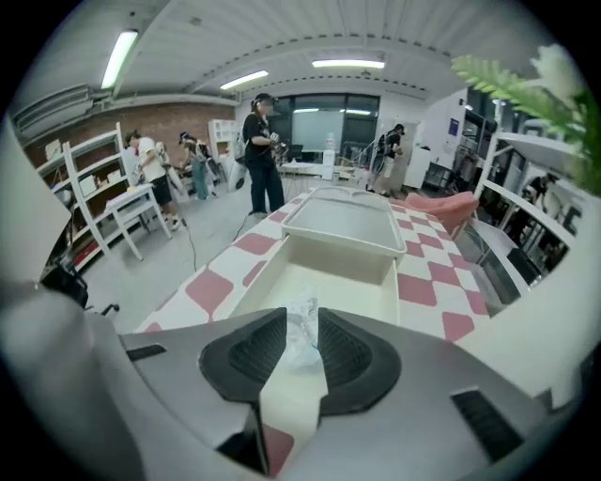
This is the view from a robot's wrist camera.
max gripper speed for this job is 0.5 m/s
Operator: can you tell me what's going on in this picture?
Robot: a gripper holds a small clear, crinkly plastic item over a pale open container on a checkered tablecloth, with several people standing around the room behind.
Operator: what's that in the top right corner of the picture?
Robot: it's a white flower with green leaves.
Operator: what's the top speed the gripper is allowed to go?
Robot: 0.5 m/s
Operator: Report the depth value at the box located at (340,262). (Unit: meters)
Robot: 0.23 meters
